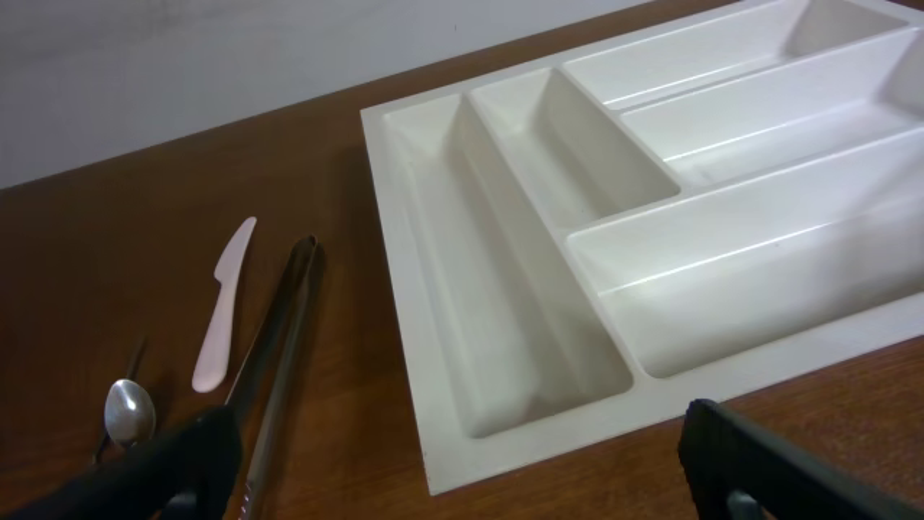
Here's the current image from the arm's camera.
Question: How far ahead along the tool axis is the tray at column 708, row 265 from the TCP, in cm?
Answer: 18.1

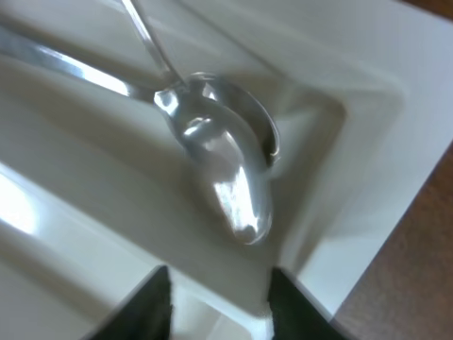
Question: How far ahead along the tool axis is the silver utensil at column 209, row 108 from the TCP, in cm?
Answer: 7.5

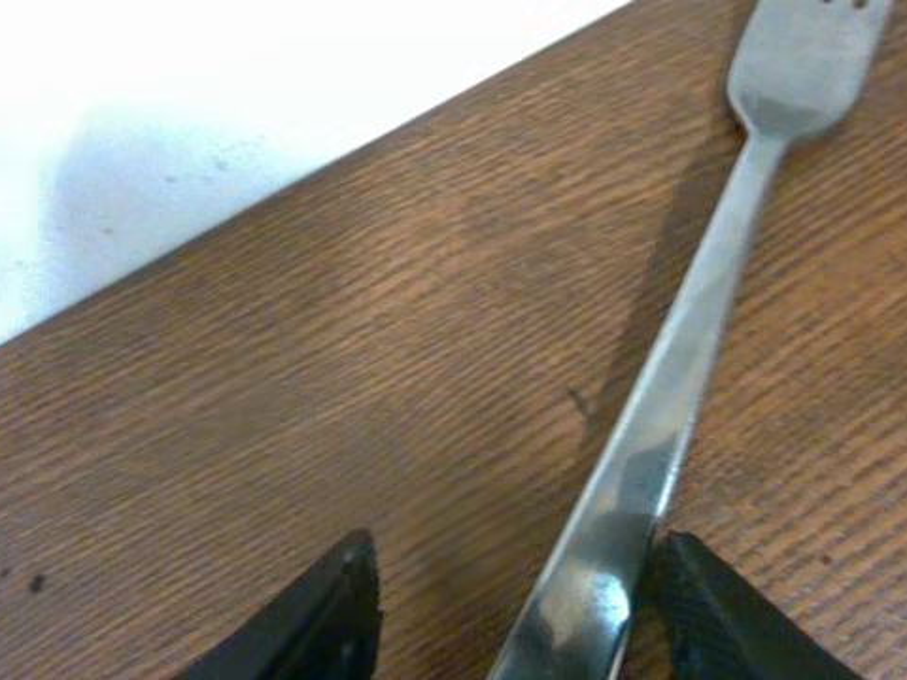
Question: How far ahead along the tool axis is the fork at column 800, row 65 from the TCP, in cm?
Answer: 6.6

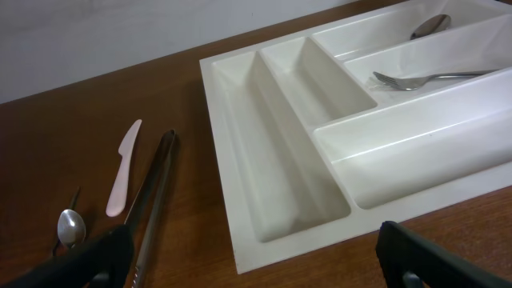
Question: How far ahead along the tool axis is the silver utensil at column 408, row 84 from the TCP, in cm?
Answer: 27.9

